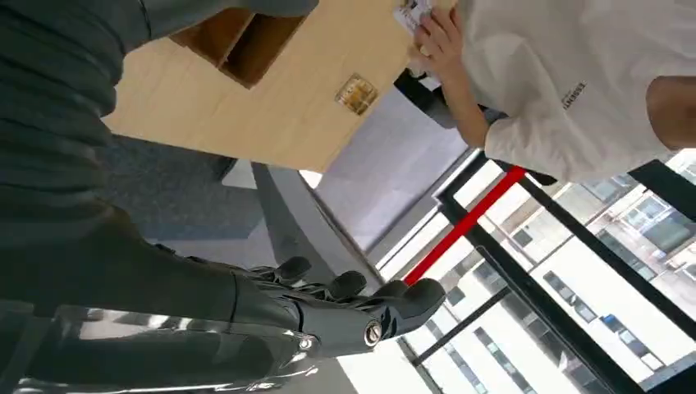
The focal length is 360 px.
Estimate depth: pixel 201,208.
1.75 meters
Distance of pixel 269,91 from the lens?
0.52 meters
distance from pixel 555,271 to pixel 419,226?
1.30 meters
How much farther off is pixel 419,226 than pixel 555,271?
0.56 meters
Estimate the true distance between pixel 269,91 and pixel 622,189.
3.55 meters
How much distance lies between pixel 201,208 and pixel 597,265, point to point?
3.16 meters
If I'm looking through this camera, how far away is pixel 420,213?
3.67 meters
